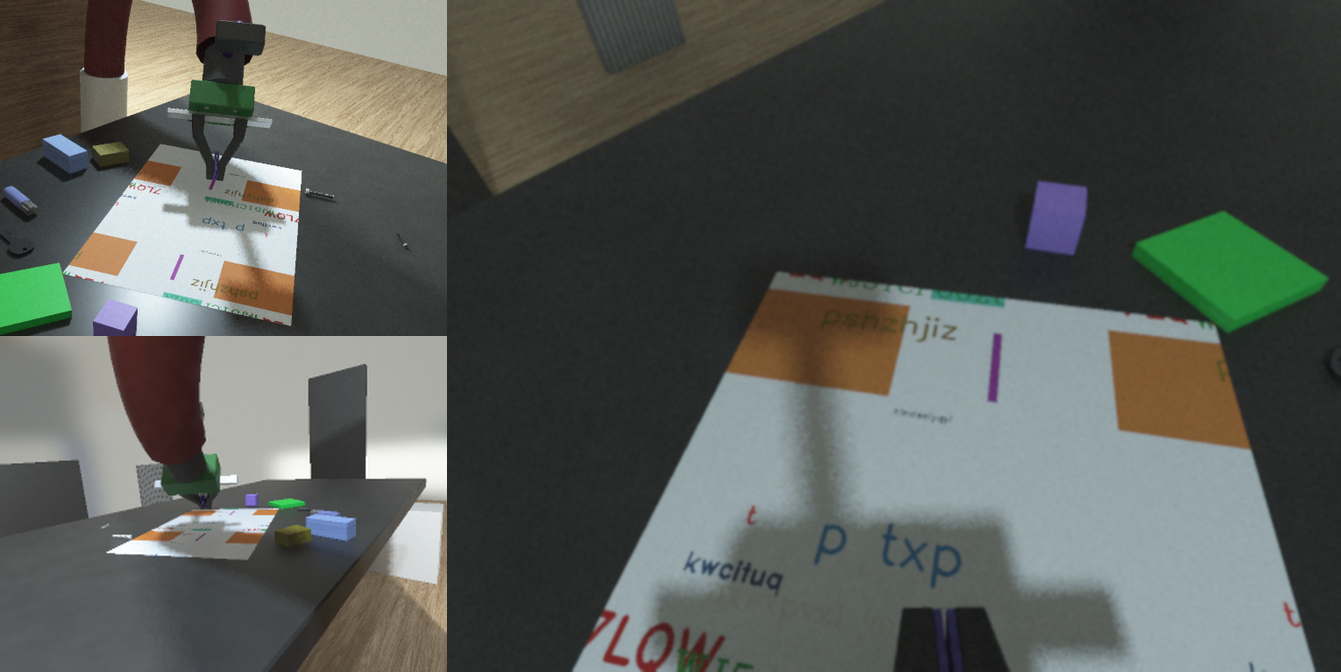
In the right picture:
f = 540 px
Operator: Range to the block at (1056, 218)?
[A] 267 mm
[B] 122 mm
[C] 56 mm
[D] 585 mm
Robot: [A] 267 mm
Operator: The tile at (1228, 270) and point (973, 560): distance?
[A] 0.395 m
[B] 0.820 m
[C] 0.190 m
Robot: [C] 0.190 m
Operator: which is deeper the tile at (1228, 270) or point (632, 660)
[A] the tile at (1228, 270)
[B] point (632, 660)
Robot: [A] the tile at (1228, 270)
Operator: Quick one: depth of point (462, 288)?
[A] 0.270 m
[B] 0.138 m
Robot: [A] 0.270 m
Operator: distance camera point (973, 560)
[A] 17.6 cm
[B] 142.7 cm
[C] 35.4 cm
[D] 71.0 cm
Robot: [A] 17.6 cm
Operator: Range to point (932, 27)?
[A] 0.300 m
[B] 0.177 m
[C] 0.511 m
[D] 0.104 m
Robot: [C] 0.511 m
